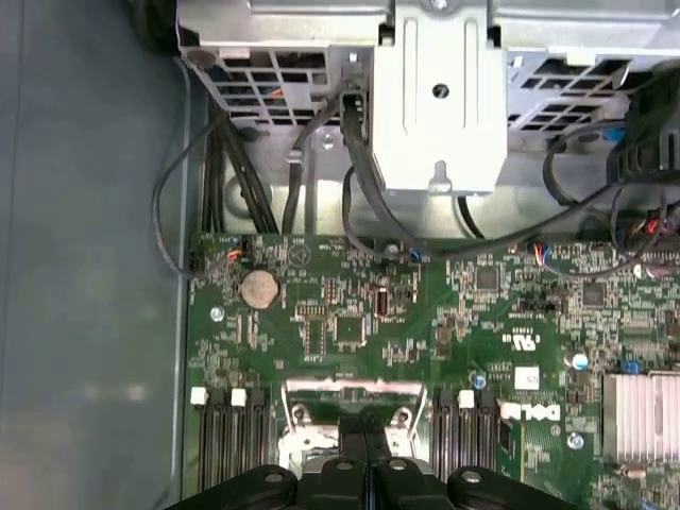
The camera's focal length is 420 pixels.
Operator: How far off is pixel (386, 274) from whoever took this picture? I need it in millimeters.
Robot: 229
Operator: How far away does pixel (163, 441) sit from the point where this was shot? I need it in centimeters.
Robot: 20.7
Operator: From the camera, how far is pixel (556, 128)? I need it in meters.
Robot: 0.231
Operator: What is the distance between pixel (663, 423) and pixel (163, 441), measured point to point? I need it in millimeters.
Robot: 256
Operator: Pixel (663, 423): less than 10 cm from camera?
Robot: Nope.
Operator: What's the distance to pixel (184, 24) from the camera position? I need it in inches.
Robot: 6.1
